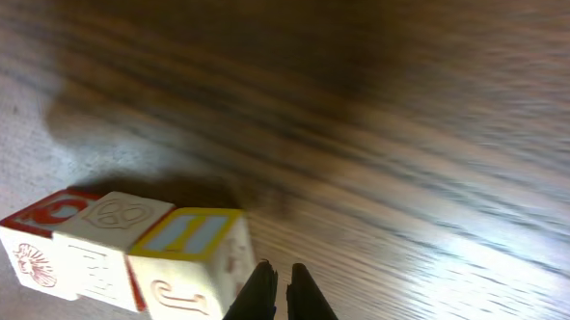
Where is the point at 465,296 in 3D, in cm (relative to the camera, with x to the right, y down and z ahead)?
(6.0, 4.5, 10.3)

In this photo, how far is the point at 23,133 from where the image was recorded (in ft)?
0.445

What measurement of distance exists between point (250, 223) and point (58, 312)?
0.161m

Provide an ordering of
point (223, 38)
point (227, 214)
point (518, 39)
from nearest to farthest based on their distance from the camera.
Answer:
1. point (518, 39)
2. point (223, 38)
3. point (227, 214)

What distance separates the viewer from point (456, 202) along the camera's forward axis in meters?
0.092

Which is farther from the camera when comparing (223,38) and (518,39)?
(223,38)

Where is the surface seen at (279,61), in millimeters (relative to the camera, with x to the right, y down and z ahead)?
(-2, -29, 92)

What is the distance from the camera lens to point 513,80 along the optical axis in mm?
77

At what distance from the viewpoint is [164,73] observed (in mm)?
104

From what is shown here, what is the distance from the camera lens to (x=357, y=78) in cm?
8.7

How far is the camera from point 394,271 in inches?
4.22

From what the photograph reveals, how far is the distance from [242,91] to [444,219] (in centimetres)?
7.3

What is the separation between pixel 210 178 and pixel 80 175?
6.6cm

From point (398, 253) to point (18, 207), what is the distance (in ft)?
0.603

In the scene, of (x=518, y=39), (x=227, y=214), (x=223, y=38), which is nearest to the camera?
(x=518, y=39)

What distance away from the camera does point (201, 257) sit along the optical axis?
94mm

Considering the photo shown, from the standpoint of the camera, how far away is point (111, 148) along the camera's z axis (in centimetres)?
12.4

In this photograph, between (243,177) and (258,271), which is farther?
(243,177)

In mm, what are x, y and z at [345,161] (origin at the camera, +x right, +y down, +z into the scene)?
(19, 0, 97)

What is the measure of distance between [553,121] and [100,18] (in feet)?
0.447

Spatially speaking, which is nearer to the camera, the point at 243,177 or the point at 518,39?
the point at 518,39

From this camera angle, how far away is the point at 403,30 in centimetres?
8.0

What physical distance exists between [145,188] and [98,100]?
0.038 meters
